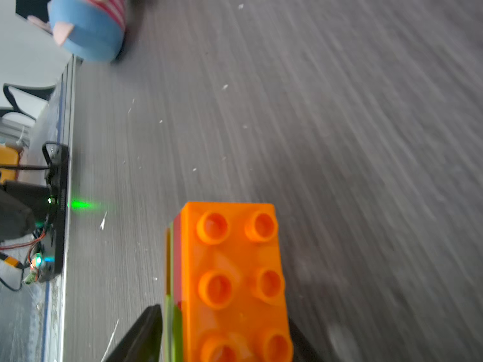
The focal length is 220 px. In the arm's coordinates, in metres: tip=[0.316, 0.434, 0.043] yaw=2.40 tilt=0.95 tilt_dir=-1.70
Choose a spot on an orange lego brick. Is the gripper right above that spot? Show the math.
Orange lego brick: pixel (238, 346)
Where the gripper would land: (249, 306)
Offset right in the picture: about 0.026 m, after correcting for the viewing angle (in raw pixels, the point is left of the landing spot)
Offset up in the picture: about 0.001 m
Picture right, in the arm's axes = (cos(yaw), sin(yaw)) = (cos(2.40), sin(2.40)) = (-0.737, 0.675)
Picture up, in the arm's axes = (-sin(yaw), cos(yaw)) = (-0.675, -0.737)
Move = offset right * picture right + offset up * picture up = 0.026 * (-0.737, 0.675) + 0.001 * (-0.675, -0.737) = (-0.020, 0.017) m
New position = tip + move = (0.316, 0.434) + (-0.020, 0.017) = (0.296, 0.451) m
Distance to move = sqrt((-0.020)^2 + 0.017^2) = 0.026 m
Lined up (within 0.02 m)? 0.026 >= 0.02, so no
